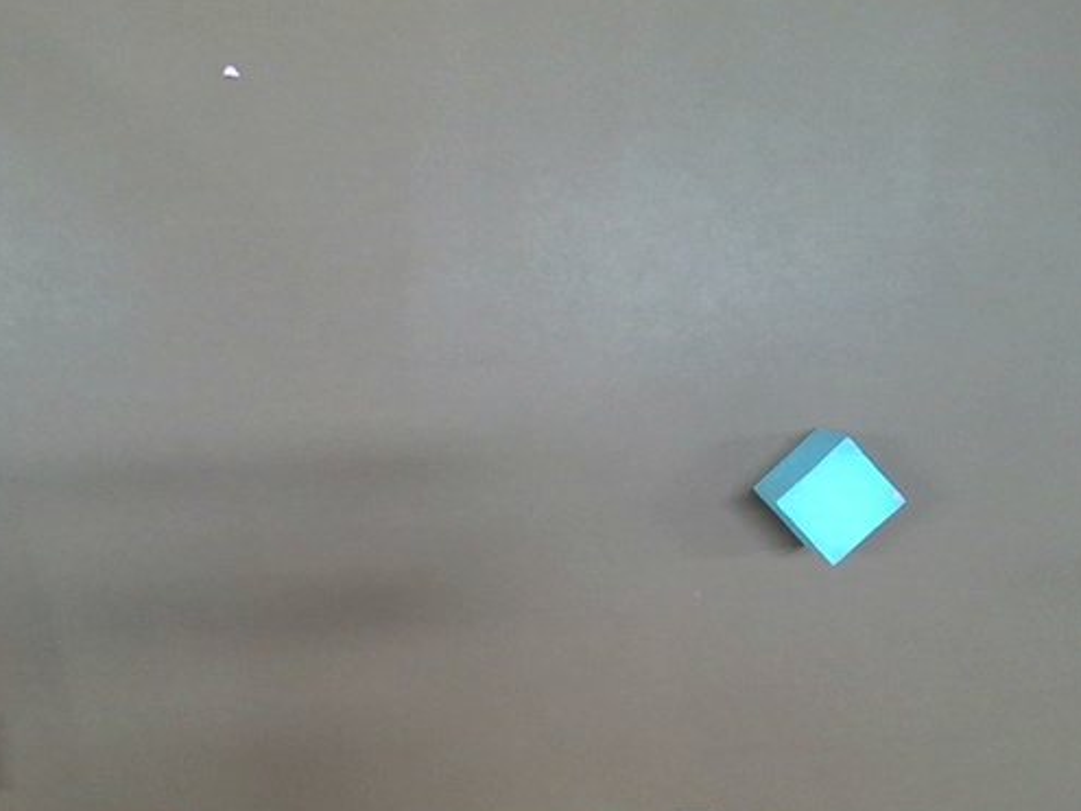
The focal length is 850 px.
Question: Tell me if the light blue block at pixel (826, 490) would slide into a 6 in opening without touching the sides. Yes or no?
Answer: Yes

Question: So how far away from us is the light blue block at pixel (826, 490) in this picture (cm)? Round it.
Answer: Its depth is about 53 cm.

